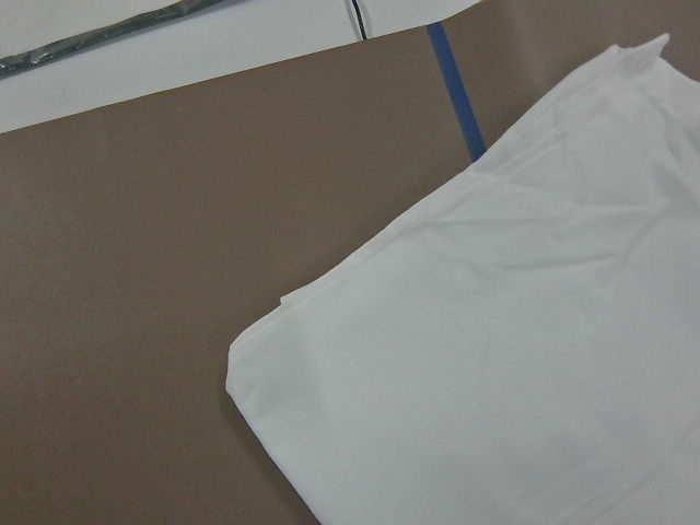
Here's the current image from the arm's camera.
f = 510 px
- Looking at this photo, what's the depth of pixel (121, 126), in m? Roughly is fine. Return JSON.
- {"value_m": 0.34}
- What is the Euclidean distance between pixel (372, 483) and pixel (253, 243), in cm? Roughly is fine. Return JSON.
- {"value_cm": 15}
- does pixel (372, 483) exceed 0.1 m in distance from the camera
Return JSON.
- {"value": true}
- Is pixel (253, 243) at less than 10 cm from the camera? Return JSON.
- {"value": false}
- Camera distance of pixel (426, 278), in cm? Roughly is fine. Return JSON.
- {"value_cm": 29}
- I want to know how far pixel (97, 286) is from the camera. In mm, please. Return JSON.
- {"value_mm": 311}
